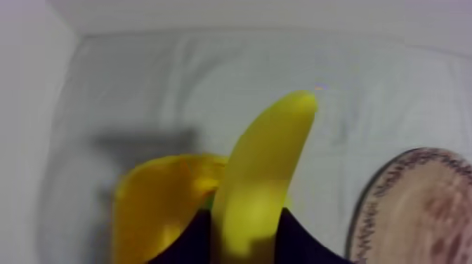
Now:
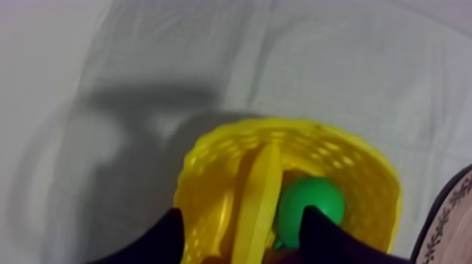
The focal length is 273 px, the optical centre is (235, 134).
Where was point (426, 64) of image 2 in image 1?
[334, 76]
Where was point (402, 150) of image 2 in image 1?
[315, 157]
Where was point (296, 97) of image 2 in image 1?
[214, 129]
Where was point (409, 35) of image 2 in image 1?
[314, 53]
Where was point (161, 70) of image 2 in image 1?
[110, 122]
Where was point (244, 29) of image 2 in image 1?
[168, 79]
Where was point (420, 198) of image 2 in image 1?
[341, 196]
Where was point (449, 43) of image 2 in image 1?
[359, 50]
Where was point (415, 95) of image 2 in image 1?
[324, 107]
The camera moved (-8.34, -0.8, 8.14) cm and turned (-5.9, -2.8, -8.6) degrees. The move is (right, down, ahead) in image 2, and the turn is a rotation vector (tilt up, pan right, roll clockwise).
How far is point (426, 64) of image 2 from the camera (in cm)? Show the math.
Same point in image 1: (334, 76)
Lens distortion: too large to triangulate
Depth ≈ 31.5 cm
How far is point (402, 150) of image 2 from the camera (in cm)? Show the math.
Same point in image 1: (315, 157)
Lens distortion: too large to triangulate
Depth ≈ 30.6 cm
